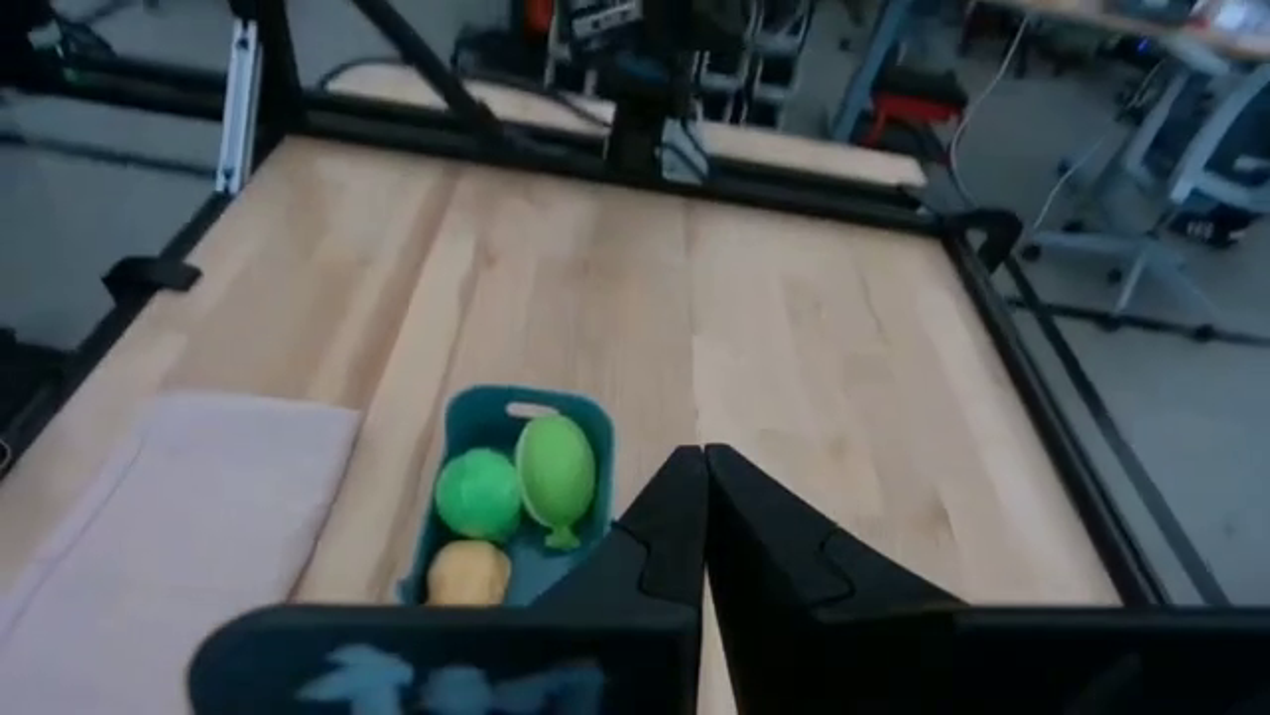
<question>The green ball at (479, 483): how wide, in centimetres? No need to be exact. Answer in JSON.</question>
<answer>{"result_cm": 5}</answer>
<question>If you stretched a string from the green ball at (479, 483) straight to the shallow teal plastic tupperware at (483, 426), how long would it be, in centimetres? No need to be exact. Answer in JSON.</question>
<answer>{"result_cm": 6}</answer>
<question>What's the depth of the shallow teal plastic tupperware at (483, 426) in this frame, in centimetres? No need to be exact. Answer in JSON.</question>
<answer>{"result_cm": 40}</answer>
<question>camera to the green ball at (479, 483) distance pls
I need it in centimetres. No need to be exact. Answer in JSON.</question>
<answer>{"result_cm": 35}</answer>
